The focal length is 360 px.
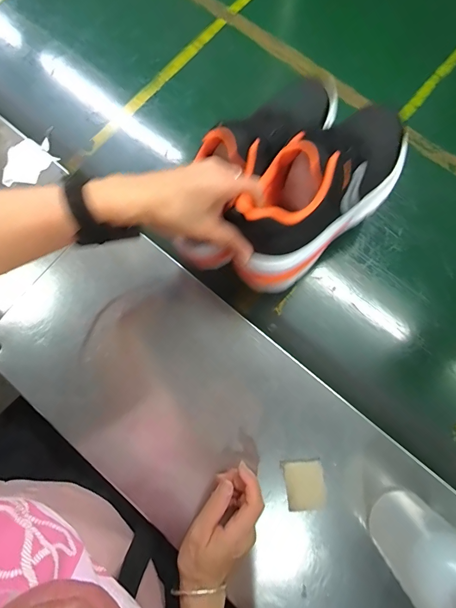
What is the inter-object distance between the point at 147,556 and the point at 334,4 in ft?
3.35

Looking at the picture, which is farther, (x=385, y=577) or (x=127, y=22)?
(x=127, y=22)

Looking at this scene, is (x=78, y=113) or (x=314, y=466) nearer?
(x=314, y=466)

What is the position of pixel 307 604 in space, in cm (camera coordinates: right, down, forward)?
(11.9, 43.9, 55.4)

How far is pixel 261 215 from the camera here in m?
0.34

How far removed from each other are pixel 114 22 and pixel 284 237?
592mm

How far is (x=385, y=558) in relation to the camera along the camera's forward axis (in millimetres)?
414

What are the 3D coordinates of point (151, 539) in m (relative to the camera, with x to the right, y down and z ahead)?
(-0.097, 0.303, 0.491)

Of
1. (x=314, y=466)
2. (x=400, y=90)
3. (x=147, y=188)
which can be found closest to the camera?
(x=147, y=188)

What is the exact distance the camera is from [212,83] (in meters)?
0.58

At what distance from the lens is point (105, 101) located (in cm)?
59.6

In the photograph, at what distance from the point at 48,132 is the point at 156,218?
415mm

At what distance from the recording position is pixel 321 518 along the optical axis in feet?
1.82

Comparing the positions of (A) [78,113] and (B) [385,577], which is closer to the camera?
(B) [385,577]

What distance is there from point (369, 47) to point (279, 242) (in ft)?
2.06

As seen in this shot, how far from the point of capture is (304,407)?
0.48 m

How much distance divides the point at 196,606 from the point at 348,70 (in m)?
0.93

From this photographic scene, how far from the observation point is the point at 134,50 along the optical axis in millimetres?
616

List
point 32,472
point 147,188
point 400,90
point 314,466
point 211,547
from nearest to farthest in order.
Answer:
point 147,188, point 211,547, point 314,466, point 32,472, point 400,90

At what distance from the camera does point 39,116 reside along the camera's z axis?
0.61 metres

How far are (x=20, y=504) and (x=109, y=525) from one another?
18.0 cm

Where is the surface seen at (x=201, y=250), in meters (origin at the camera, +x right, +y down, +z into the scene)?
(-0.030, -0.065, 0.420)

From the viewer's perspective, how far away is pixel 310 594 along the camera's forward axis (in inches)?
21.76
